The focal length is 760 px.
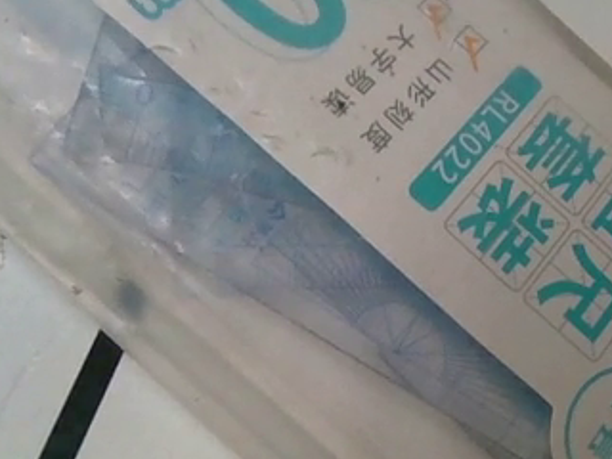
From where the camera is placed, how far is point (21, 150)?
0.106 m

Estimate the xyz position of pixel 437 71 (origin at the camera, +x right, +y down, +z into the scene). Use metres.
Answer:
(0.019, -0.023, 0.112)

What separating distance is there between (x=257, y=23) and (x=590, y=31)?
0.062 metres

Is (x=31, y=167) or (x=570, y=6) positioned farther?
(x=570, y=6)

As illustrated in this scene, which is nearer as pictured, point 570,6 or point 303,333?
point 303,333

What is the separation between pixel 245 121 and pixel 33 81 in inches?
1.16

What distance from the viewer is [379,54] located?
11.1cm

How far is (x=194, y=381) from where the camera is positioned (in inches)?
3.93

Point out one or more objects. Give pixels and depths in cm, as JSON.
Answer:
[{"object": "pack", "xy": [414, 207], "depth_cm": 10.6}]

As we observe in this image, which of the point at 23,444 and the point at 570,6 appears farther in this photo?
the point at 570,6

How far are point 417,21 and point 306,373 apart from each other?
55 millimetres

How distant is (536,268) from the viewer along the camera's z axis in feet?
0.344

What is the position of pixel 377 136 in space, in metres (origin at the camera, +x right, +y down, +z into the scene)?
(0.010, -0.013, 0.108)

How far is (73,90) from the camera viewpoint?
11.0 centimetres

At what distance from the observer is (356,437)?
0.101 metres

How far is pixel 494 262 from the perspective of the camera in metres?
0.104

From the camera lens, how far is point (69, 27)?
113 millimetres
